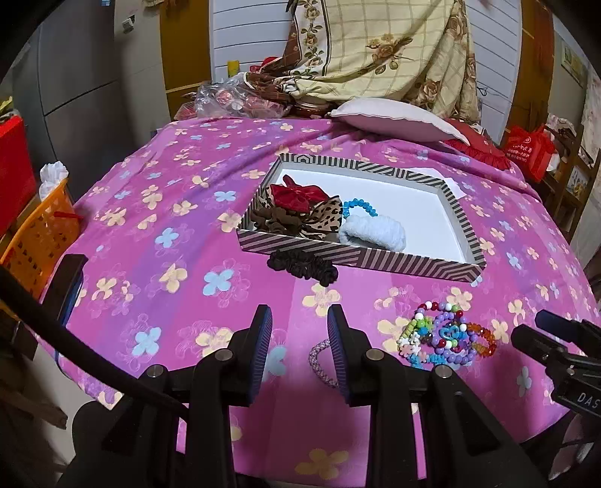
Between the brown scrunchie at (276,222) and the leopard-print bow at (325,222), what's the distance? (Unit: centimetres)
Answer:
Estimated: 6.2 cm.
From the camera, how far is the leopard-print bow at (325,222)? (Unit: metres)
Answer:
About 0.291 m.
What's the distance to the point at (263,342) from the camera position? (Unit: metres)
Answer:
Estimated at 0.097 m.
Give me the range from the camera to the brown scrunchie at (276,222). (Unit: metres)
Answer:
About 0.283 m from the camera.
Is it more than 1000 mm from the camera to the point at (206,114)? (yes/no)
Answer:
no
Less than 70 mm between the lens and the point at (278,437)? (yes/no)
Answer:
no
